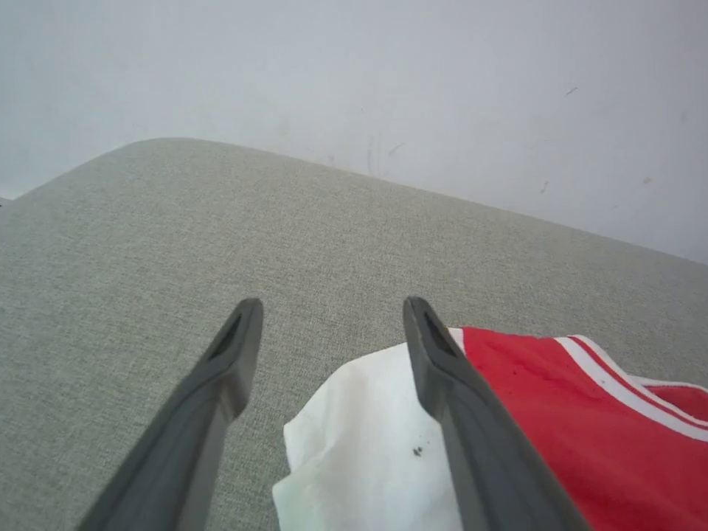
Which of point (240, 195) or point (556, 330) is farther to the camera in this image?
point (240, 195)

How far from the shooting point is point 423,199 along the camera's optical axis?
399mm

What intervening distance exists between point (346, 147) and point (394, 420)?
48.1 centimetres

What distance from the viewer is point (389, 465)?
0.151 m

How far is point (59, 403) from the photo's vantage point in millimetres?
168

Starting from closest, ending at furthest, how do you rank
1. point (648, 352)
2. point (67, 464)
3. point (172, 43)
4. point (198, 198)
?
point (67, 464), point (648, 352), point (198, 198), point (172, 43)

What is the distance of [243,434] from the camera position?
0.548 feet

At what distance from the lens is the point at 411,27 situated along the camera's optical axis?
457 mm

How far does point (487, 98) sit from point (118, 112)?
2.003 ft

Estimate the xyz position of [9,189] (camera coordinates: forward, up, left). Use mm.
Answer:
(797, 174, 796)

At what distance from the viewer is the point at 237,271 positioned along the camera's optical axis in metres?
0.246

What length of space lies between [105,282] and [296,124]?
41.7 cm

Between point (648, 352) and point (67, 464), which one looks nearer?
point (67, 464)

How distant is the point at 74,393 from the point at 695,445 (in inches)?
11.56

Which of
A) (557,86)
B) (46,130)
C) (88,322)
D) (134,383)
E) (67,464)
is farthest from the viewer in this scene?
(46,130)

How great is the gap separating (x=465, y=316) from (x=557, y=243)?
0.181m

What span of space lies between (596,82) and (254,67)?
464mm

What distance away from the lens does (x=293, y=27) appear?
19.07 inches

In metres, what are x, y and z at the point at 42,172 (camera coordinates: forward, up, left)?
(0.741, 0.199, 0.665)

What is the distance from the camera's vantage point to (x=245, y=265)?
25.2cm

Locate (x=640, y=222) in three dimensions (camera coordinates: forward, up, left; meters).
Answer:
(0.541, 0.065, -0.430)

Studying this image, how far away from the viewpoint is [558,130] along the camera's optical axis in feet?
1.612

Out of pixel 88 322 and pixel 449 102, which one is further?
pixel 449 102
